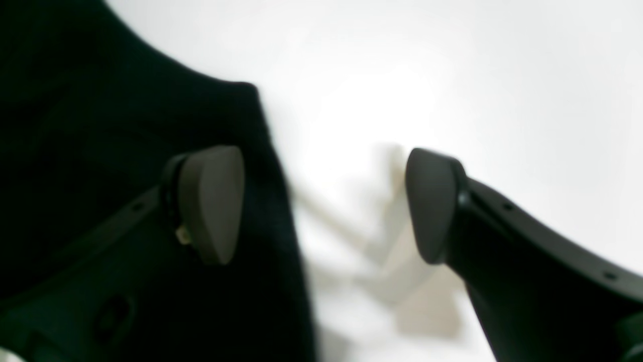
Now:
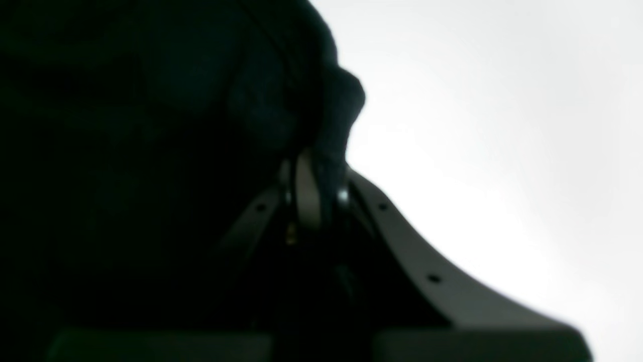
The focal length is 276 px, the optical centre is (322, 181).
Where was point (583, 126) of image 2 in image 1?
[627, 211]
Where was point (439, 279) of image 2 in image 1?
on the gripper
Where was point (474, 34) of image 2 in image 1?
[526, 99]
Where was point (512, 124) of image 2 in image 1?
[554, 199]
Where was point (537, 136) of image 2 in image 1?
[578, 214]
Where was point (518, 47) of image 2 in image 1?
[570, 119]
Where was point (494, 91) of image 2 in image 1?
[540, 162]
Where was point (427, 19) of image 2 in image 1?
[479, 77]
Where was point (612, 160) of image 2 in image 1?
out of view
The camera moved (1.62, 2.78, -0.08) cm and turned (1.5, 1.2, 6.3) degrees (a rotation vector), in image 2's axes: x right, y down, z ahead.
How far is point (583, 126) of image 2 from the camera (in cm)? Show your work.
In image 1: (627, 211)
Lens distortion: too large to triangulate
Depth ~ 13.1 cm
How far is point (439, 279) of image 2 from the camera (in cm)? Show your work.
In image 1: it moves with the camera, so can't triangulate
Depth ~ 5.5 cm
